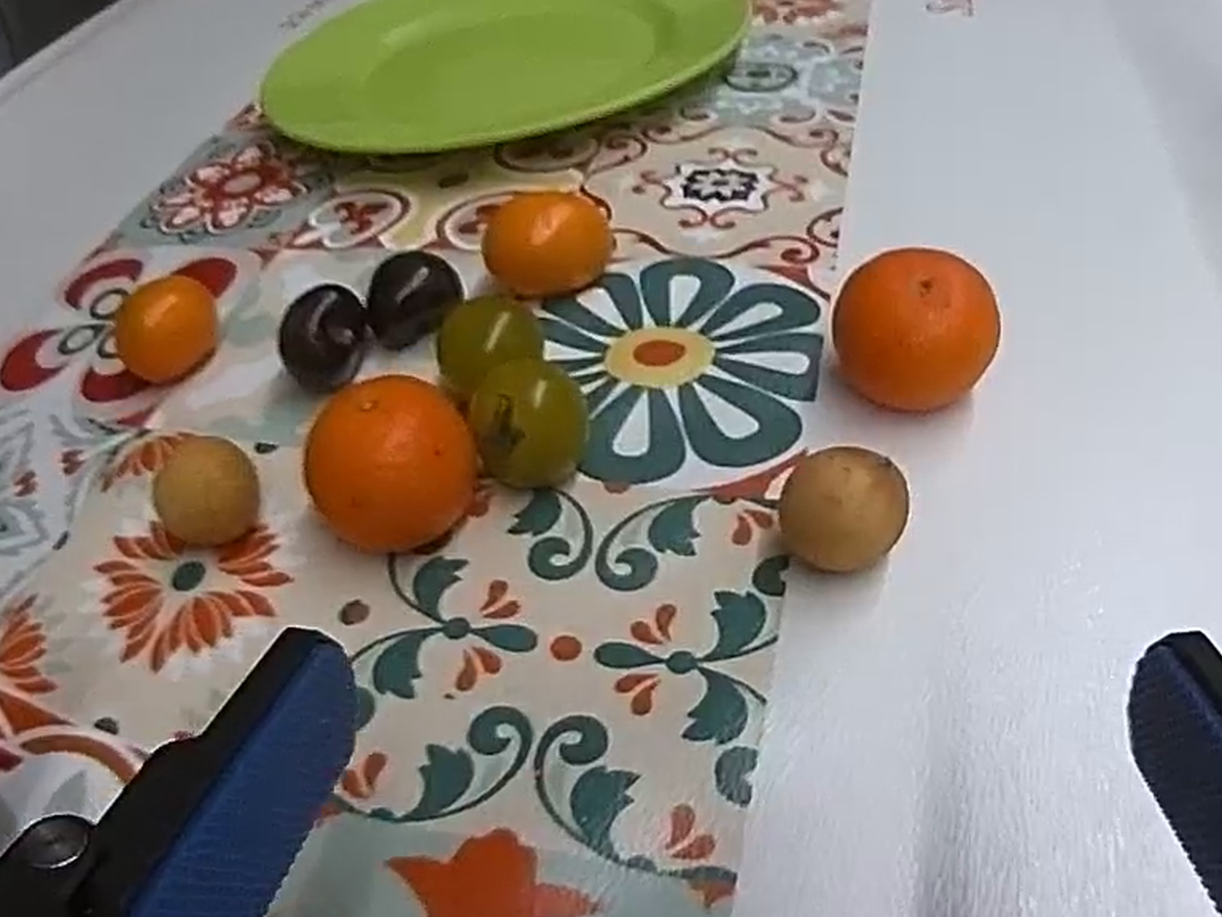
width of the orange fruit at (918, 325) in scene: 4.0 cm.
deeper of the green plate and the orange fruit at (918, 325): The green plate.
